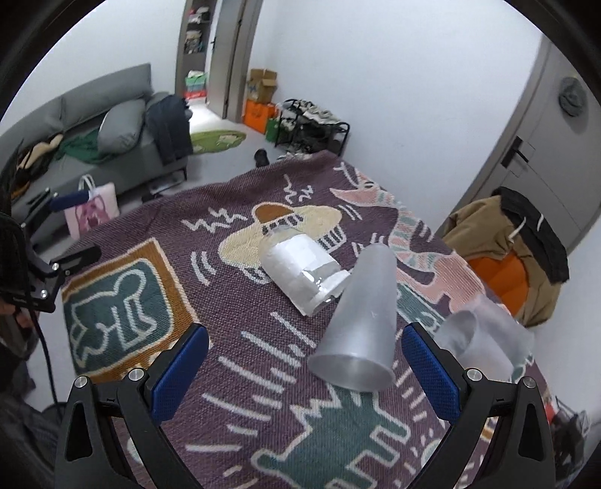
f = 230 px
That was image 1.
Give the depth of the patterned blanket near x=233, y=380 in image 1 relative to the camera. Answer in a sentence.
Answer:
Looking through the camera, the patterned blanket near x=233, y=380 in image 1 is about 207 mm away.
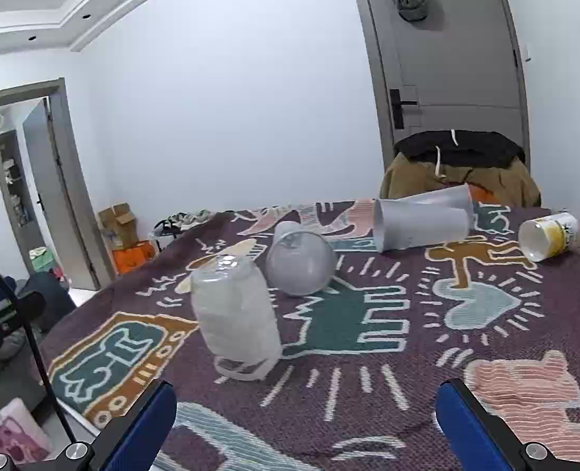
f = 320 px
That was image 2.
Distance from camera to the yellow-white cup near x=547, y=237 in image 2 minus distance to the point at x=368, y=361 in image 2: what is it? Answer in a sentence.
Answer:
The camera's distance to the yellow-white cup near x=547, y=237 in image 2 is greater than its distance to the point at x=368, y=361 in image 2 by 80 mm.
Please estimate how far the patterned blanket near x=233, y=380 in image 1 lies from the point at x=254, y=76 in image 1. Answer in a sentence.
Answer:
Going straight from the patterned blanket near x=233, y=380 in image 1 to the point at x=254, y=76 in image 1 covers 2679 mm.
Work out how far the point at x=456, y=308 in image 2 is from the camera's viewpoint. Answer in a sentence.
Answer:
The camera sees the point at x=456, y=308 in image 2 at a depth of 317 mm.
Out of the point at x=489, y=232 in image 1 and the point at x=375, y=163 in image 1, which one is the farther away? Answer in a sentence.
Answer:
Between the point at x=489, y=232 in image 1 and the point at x=375, y=163 in image 1, the one lying at greater depth is the point at x=375, y=163 in image 1.
